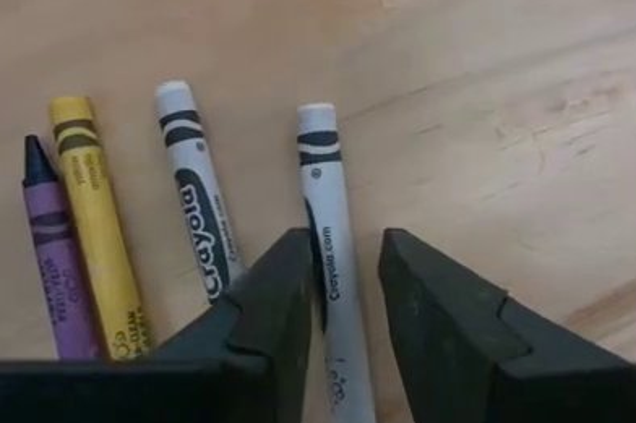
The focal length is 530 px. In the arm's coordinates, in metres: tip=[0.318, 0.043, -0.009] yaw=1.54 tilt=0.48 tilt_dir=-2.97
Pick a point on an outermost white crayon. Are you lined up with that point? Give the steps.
Outermost white crayon: pixel (322, 180)
Going straight down, the gripper lands at: (350, 251)
Offset right in the picture: about -0.006 m
Offset up in the picture: about 0.015 m
Picture right, in the arm's axes = (cos(yaw), sin(yaw)) = (cos(1.54), sin(1.54)) = (0.031, 1.000)
Picture up, in the arm's axes = (-sin(yaw), cos(yaw)) = (-1.000, 0.031)
Move = offset right * picture right + offset up * picture up = -0.006 * (0.031, 1.000) + 0.015 * (-1.000, 0.031) = (-0.015, -0.006) m
Goal = tip + move = (0.318, 0.043) + (-0.015, -0.006) = (0.303, 0.037) m
Distance to move = sqrt((-0.015)^2 + (-0.006)^2) = 0.016 m
Lined up (within 0.02 m)? 0.016 < 0.02, so yes
